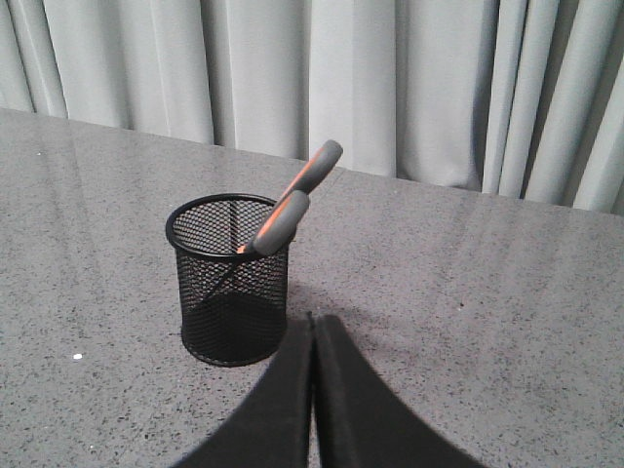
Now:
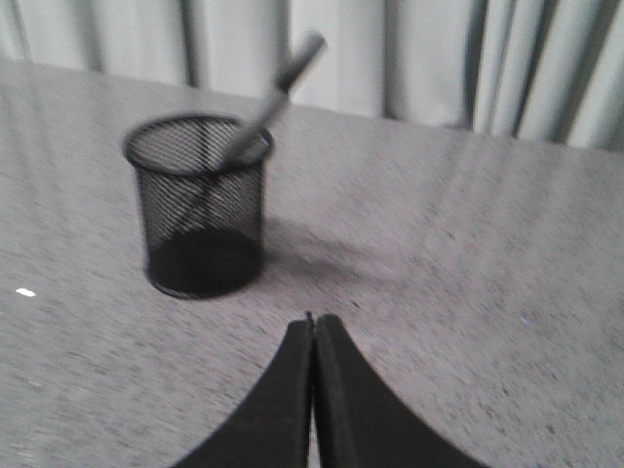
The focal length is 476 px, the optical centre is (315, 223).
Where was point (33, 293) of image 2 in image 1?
[84, 358]
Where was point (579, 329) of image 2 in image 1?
[579, 402]
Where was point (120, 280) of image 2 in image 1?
[159, 346]
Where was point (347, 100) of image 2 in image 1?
[362, 160]
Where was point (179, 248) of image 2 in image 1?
[216, 322]
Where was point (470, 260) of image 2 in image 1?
[478, 330]
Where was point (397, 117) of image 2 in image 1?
[409, 176]
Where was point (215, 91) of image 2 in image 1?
[239, 148]
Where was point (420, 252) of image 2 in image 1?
[432, 320]
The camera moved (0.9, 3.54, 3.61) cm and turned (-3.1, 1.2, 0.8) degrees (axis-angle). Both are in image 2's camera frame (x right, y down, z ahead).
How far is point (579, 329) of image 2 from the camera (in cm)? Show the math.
Match in image 1: (579, 402)
Lens distortion: small
With the camera's turn undone = (579, 402) rotated by (3.1, -1.2, -0.8) degrees = (564, 368)
Disparity in y = 368 - 329 = 39 px
Pixels from centre = 368 - 223 = 145 px
Depth = (focal length · move down - pixels from centre · move ahead) / disparity = (476 · 3.54 - 145 · 3.61) / 39 = (1685.04 - 523.45) / 39 = 1161.59 / 39 = 29.8 cm
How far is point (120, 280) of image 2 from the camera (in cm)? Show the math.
Match in image 1: (159, 346)
Lens distortion: small
With the camera's turn undone = (159, 346) rotated by (3.1, -1.2, -0.8) degrees = (151, 322)
Disparity in y = 322 - 280 = 42 px
Pixels from centre = 322 - 223 = 99 px
Depth = (focal length · move down - pixels from centre · move ahead) / disparity = (476 · 3.54 - 99 · 3.61) / 42 = (1685.04 - 357.39) / 42 = 1327.65 / 42 = 31.6 cm
